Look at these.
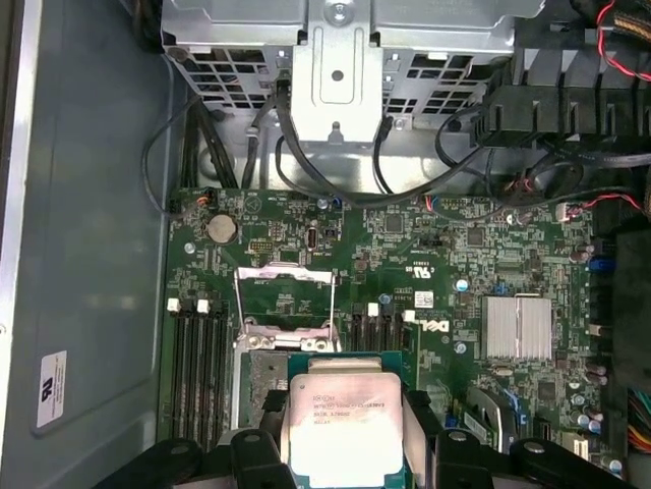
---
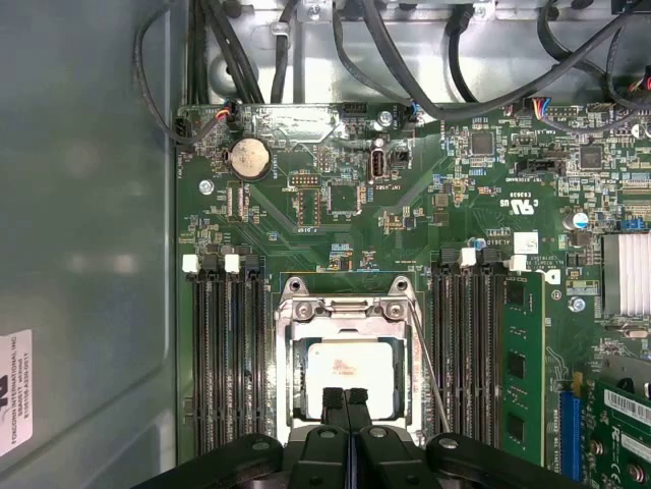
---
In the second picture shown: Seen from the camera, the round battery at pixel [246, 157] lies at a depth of 20.8 centimetres.
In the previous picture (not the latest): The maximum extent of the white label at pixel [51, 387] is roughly 3.0 centimetres.
